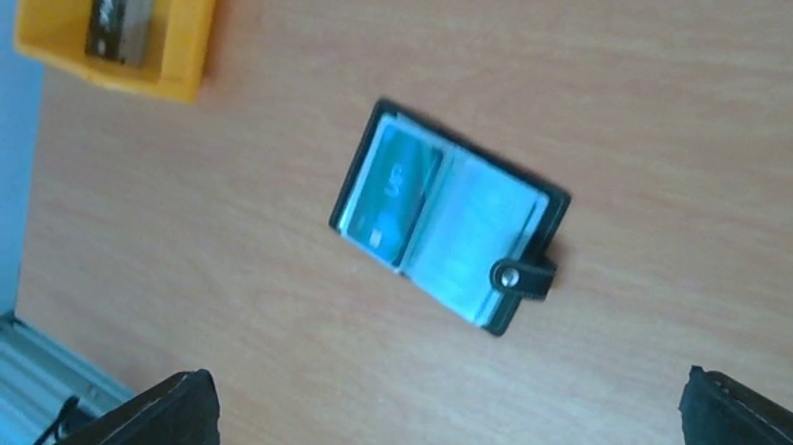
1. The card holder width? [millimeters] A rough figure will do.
101
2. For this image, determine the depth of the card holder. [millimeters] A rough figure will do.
362
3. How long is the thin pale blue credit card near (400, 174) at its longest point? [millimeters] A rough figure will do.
87
